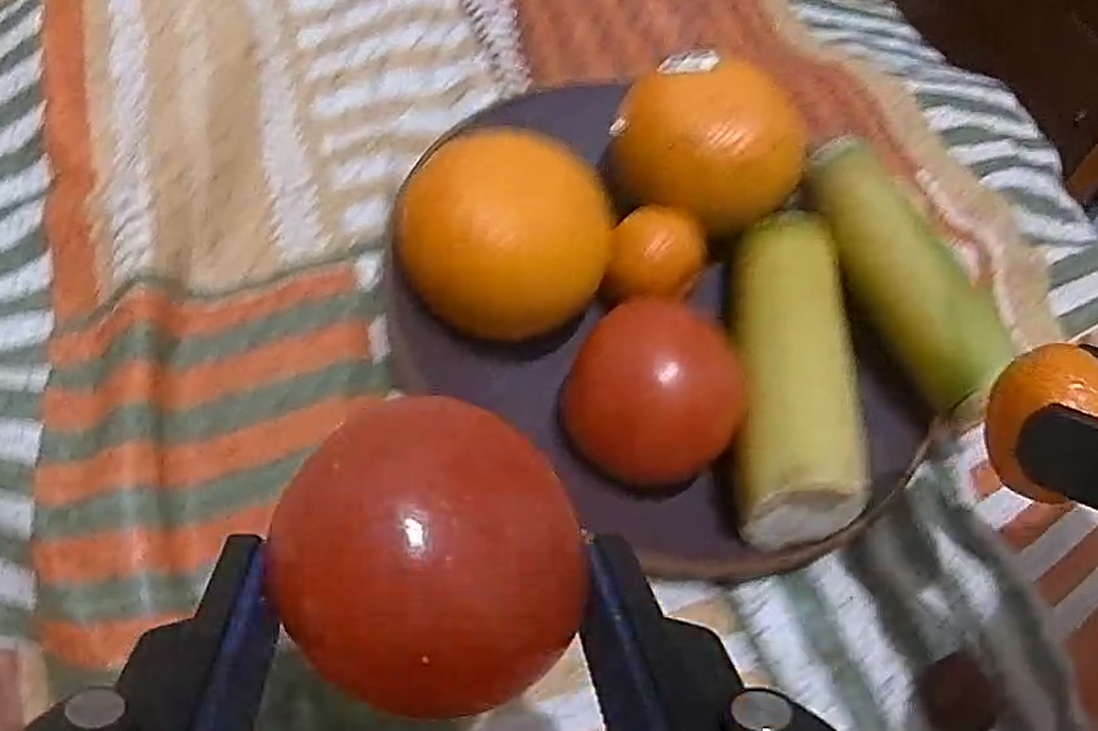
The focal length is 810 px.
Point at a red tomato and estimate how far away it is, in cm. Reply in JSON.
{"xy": [426, 549], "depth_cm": 9.7}
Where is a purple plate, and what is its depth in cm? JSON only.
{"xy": [682, 532], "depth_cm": 21.7}
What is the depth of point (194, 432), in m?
0.229
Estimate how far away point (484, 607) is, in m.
0.098
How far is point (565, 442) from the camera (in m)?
0.234
